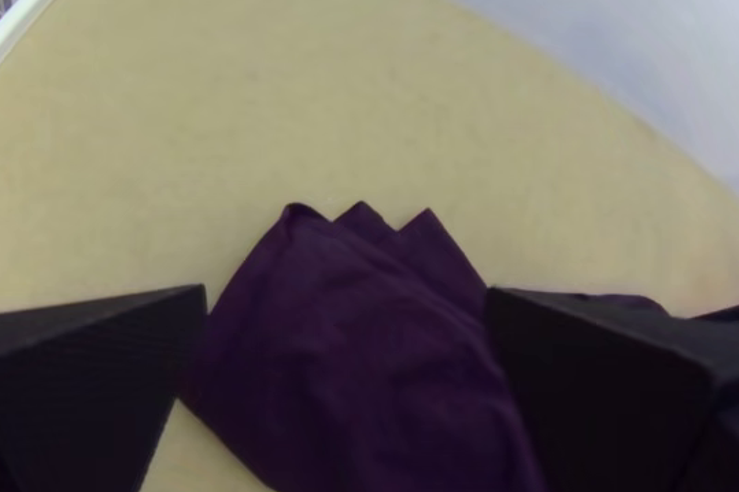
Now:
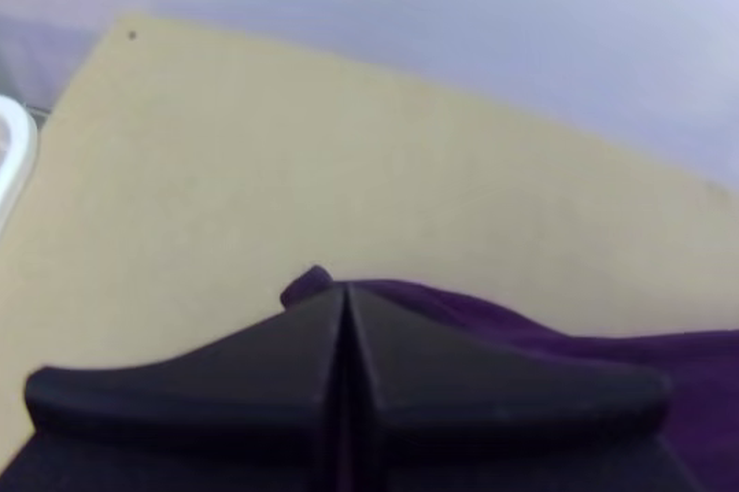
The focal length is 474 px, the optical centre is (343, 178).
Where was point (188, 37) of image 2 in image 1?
out of view
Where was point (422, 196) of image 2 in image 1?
[391, 52]
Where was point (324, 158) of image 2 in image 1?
[317, 10]
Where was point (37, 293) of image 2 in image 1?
[62, 64]
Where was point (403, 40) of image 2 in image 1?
out of view
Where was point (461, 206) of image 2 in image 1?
[420, 66]
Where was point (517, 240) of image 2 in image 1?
[463, 101]
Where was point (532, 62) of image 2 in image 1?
out of view
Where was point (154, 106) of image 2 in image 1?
out of view
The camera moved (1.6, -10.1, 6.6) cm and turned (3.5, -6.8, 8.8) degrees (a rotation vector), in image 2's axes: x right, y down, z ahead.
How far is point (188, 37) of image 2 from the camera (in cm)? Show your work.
In image 1: out of view, so can't triangulate
Depth by eye: about 35.9 cm
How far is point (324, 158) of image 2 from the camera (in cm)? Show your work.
In image 1: (317, 10)
Lens distortion: too large to triangulate
Depth by eye: about 31.6 cm
